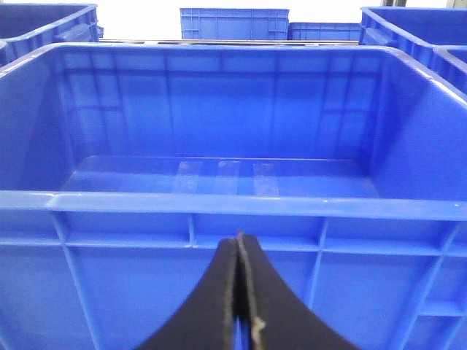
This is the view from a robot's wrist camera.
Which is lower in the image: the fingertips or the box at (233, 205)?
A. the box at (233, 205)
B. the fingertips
B.
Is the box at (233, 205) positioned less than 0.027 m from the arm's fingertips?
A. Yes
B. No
B.
